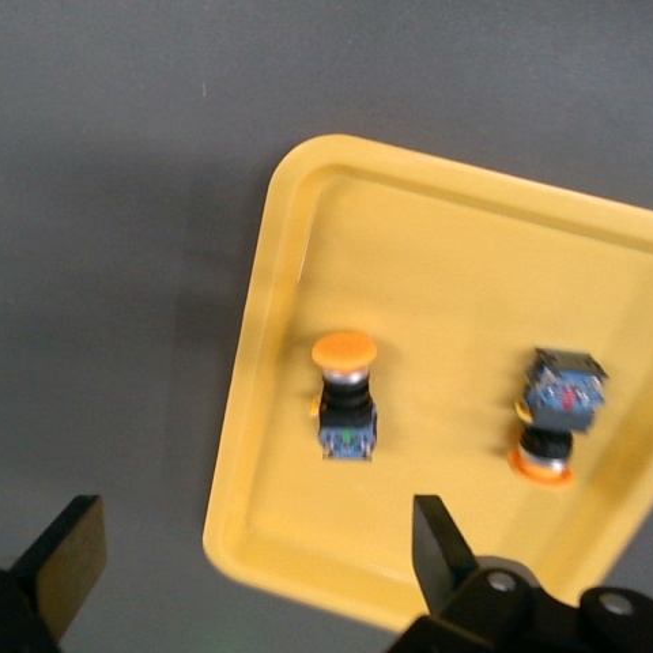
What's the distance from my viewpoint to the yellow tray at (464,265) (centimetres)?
30.5 cm.
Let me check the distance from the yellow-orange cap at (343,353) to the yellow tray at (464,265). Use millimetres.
roughly 86 mm
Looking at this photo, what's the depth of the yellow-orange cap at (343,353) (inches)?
Its depth is about 12.3 in.
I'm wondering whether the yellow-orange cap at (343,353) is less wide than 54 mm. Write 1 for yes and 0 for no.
1
